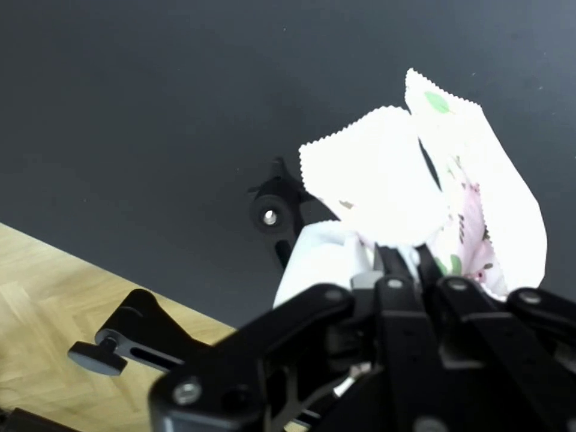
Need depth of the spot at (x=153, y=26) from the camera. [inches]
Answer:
16.9 inches
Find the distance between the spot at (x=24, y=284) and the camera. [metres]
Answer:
1.537 metres
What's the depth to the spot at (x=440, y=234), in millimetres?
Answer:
157 millimetres
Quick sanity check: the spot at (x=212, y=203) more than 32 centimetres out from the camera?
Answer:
yes
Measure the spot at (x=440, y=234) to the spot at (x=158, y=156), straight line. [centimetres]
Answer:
38.3 centimetres
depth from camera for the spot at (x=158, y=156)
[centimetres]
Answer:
48.1 centimetres
